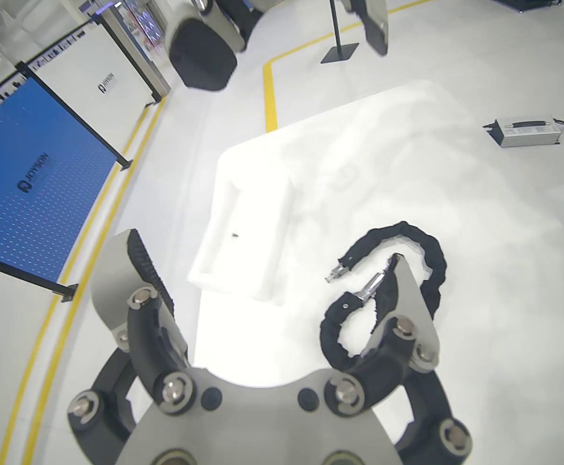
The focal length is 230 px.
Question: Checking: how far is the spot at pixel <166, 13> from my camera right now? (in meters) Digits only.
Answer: 3.503

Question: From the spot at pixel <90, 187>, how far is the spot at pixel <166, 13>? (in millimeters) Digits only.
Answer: 3603

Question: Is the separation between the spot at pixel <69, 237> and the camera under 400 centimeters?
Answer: Yep

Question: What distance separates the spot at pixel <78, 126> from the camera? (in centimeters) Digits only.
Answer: 192.2

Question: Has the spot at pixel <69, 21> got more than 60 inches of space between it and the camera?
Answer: Yep

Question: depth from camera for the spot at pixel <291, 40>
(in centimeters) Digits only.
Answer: 270.3

